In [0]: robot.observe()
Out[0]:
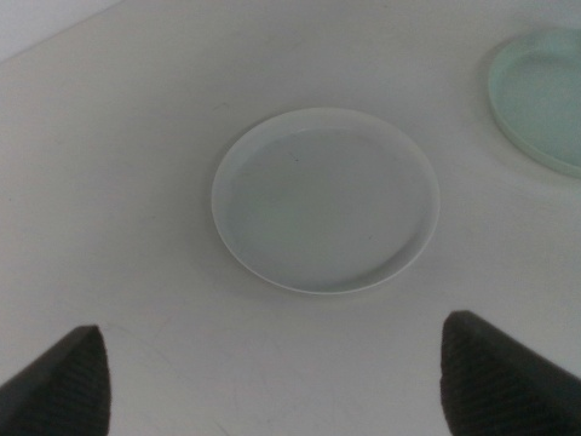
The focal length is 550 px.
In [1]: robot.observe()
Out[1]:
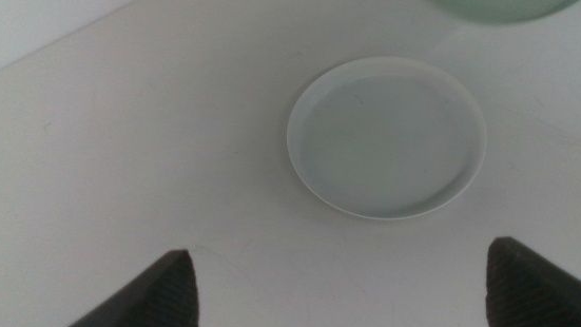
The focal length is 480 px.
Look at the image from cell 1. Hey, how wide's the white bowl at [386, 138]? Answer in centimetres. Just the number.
19.0
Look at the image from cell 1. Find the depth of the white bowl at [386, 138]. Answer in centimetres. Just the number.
46.4
